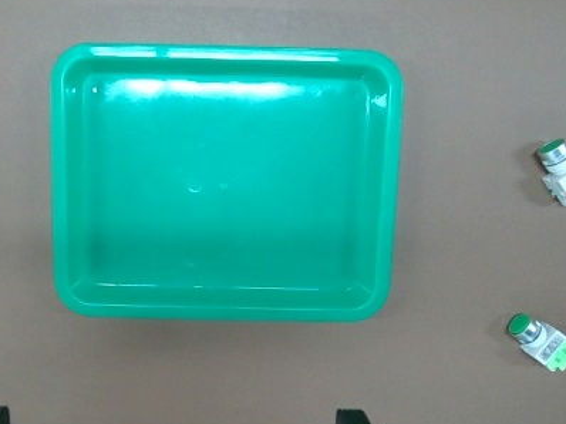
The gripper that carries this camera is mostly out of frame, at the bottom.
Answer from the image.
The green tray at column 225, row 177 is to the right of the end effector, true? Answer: Yes
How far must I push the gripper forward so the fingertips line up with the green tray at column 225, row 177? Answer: 39.6 centimetres more.
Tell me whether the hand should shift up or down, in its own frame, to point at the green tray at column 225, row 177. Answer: Shift up.
